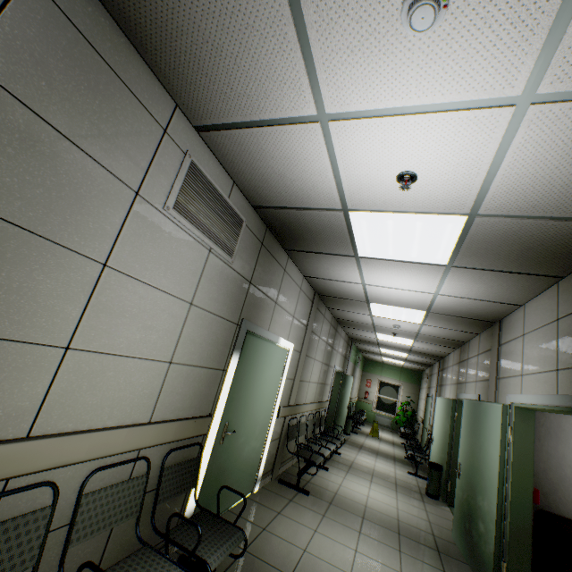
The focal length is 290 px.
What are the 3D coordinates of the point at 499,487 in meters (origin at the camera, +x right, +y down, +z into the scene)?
(2.46, 2.33, 3.31)

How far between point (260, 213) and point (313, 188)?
0.83 meters

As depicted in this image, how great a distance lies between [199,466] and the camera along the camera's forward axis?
2.65 metres

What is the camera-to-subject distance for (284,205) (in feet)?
9.20

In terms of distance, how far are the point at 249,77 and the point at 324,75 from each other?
0.43 meters

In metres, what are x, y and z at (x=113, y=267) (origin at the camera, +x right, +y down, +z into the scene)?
(-1.03, -0.11, 1.71)

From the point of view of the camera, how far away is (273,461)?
473 centimetres

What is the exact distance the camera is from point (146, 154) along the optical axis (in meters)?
1.80

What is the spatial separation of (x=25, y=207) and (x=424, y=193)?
7.85 ft

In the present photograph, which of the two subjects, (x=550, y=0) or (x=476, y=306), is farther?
(x=476, y=306)

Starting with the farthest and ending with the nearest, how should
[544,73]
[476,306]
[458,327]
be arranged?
[458,327] → [476,306] → [544,73]

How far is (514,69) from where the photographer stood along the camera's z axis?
1252mm

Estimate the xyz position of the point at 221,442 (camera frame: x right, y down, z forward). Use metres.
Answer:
(-0.70, 1.69, 3.08)

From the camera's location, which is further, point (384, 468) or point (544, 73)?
point (384, 468)

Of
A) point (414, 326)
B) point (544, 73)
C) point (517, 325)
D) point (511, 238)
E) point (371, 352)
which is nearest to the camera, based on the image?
point (544, 73)

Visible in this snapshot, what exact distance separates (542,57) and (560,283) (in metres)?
2.50

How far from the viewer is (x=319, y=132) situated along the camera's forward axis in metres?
1.85

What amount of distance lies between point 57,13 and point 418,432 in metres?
15.4

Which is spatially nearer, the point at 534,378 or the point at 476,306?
the point at 534,378

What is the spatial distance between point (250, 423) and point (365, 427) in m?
11.8

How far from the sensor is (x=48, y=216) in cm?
137

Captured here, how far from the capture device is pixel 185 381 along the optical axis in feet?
8.02

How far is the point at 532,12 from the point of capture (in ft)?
3.51
